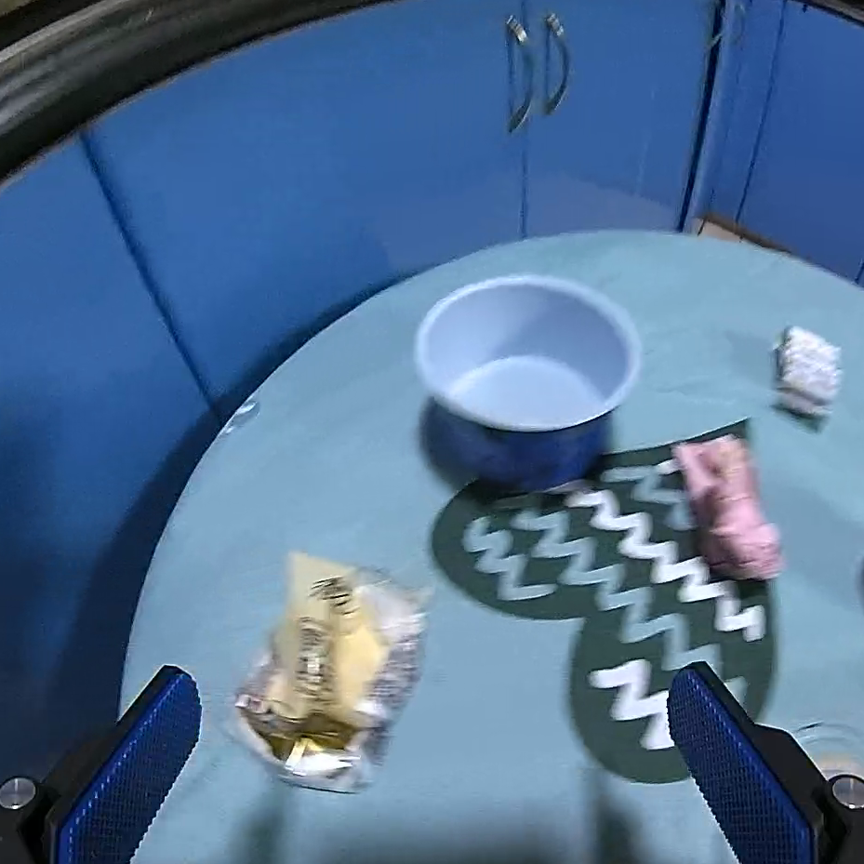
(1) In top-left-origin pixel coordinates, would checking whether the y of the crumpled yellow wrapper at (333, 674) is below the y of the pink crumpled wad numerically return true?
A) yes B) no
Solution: B)
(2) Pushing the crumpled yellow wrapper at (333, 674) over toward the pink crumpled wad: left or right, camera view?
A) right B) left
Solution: A)
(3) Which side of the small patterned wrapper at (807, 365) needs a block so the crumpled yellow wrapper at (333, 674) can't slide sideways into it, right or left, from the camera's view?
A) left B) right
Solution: A)
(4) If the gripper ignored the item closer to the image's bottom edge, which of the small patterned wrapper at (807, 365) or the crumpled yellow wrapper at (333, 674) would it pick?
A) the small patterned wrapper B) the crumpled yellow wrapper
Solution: A)
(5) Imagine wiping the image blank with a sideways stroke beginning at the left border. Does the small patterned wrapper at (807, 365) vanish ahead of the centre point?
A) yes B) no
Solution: B)
